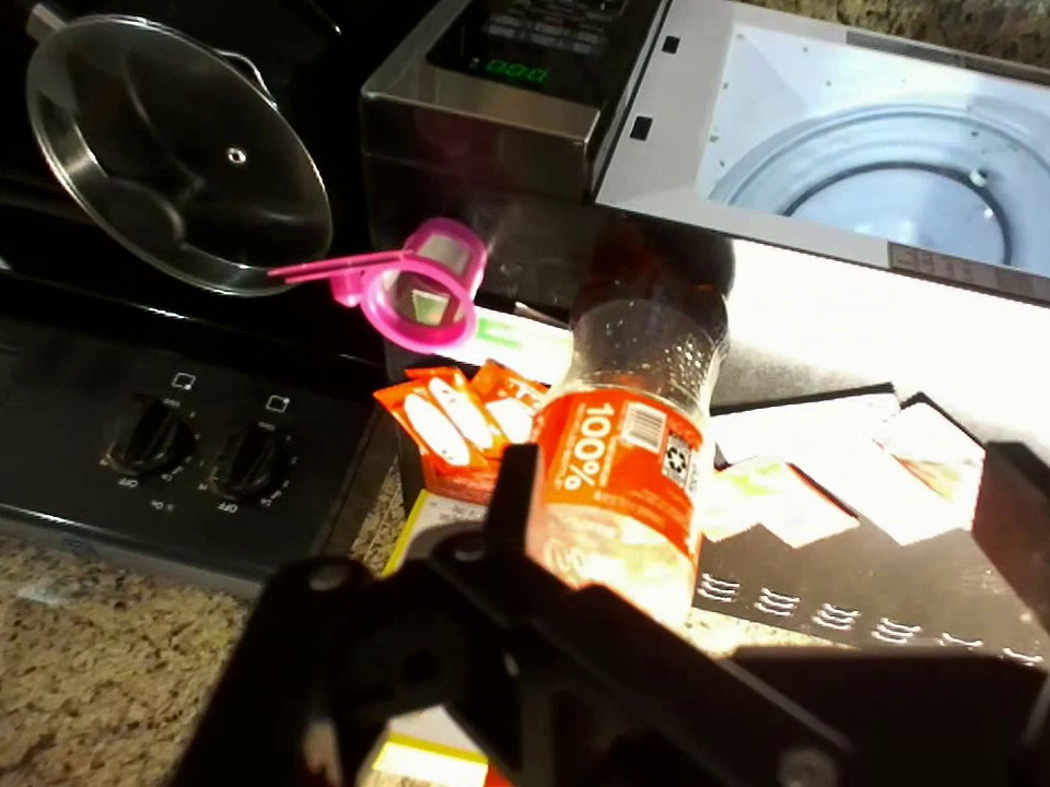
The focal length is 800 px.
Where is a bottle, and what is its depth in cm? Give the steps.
Pixel: (621, 419)
Endpoints: (539, 411), (707, 437)
Size in the image = √((707 - 539)² + (437 - 411)²) = 170 px
True size ≈ 6.2 cm
Distance = focal length × true size / size in the image = 800 × 6.2 / 170 = 29.2 cm
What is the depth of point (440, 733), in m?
0.419
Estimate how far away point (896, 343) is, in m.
0.360
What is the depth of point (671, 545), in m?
0.255
